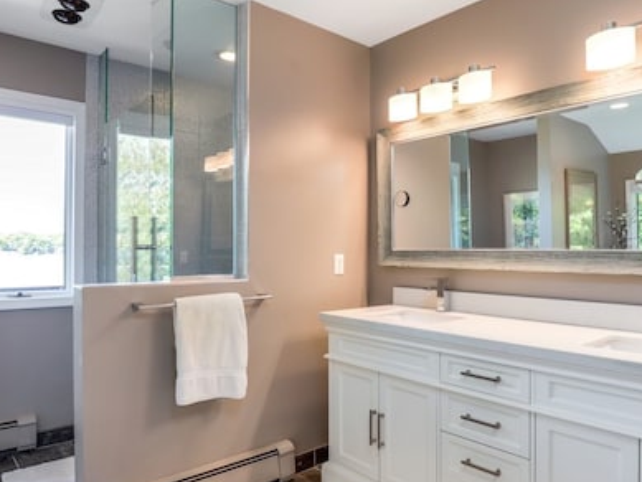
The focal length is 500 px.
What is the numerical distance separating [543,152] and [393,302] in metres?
1.17

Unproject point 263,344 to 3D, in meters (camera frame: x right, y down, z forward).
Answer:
(-0.29, 0.53, 2.58)

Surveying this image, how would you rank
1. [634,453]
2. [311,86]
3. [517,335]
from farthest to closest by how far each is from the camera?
[311,86], [517,335], [634,453]

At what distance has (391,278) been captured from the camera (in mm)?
2928

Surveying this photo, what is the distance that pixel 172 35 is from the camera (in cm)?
238

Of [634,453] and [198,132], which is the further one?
[198,132]

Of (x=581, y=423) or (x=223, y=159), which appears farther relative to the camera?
(x=223, y=159)

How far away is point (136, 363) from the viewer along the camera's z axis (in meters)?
2.20

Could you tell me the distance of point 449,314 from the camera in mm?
2487

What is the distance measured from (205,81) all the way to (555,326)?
1.96 m

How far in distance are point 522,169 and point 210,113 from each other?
5.03 ft

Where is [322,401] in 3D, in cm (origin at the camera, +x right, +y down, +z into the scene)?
(1, 91, 281)

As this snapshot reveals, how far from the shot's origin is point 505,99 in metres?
2.34

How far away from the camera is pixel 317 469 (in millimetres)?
2683

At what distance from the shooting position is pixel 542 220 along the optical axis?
223 cm

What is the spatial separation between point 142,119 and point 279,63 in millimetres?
830

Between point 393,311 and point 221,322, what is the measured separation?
91 centimetres

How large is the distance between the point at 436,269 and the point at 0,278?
8.44ft

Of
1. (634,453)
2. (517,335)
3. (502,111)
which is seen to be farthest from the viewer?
(502,111)

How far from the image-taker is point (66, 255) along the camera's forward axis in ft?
10.7

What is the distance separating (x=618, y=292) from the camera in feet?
6.46

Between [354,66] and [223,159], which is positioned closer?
[223,159]

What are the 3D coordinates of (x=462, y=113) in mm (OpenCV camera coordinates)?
(740, -663, 2547)
